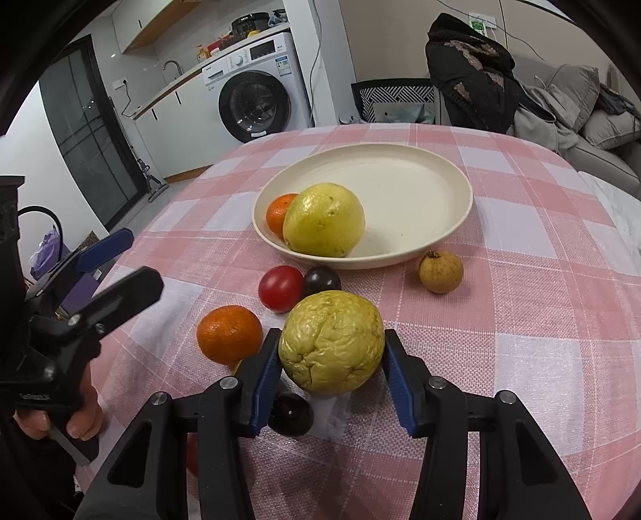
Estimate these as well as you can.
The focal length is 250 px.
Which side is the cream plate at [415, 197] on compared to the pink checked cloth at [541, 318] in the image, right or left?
left

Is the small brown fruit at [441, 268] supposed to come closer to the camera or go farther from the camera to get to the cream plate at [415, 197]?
farther

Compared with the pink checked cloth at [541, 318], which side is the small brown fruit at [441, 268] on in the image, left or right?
left

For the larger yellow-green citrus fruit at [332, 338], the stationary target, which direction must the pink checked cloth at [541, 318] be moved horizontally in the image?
left

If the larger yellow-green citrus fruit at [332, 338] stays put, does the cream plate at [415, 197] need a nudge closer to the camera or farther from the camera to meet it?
closer

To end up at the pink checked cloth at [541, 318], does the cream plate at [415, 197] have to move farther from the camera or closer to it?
closer

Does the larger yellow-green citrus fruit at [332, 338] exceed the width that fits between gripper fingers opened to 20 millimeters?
yes

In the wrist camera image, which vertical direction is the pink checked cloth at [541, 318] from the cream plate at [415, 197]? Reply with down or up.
down

